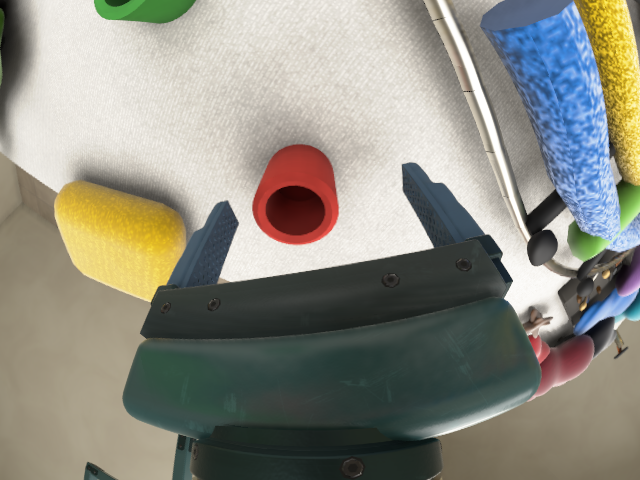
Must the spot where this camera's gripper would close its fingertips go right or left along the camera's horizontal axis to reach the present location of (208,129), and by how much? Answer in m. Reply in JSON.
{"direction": "left", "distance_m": 0.078}

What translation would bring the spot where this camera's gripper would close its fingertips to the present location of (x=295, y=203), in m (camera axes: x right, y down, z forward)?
(-0.015, 0.001, 0.035)

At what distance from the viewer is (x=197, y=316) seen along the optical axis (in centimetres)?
6.4

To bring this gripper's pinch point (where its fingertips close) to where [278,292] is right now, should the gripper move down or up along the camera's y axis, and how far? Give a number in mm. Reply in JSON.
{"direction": "down", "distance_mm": 43}

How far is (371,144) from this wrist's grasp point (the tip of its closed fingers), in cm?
6.0

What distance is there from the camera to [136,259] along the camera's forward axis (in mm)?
162

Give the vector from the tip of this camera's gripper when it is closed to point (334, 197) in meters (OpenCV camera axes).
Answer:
(0.012, 0.005, -0.013)

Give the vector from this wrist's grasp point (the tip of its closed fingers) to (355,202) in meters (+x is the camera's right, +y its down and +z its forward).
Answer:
(0.033, -0.002, 0.048)

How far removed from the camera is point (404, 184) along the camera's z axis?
140mm

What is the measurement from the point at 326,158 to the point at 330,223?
0.173 ft

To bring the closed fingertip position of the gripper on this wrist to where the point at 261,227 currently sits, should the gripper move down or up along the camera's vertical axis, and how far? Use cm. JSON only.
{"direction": "down", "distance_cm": 2.1}

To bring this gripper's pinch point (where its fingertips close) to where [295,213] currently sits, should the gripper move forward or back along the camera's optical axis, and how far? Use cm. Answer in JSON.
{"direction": "forward", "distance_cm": 2.5}

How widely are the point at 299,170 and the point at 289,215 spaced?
0.047m

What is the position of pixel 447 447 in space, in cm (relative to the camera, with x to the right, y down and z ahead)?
(120.8, 196.5, 150.1)

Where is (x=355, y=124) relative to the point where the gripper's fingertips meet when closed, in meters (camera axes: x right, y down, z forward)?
(0.028, -0.052, 0.006)

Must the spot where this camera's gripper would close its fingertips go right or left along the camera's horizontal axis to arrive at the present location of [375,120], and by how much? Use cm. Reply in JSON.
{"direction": "right", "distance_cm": 4.2}

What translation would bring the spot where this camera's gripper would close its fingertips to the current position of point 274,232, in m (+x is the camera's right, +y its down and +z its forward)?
(-0.025, 0.024, 0.002)

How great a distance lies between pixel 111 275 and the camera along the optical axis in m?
0.177

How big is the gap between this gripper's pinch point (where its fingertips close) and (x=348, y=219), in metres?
0.067

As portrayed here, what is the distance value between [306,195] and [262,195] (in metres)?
0.056
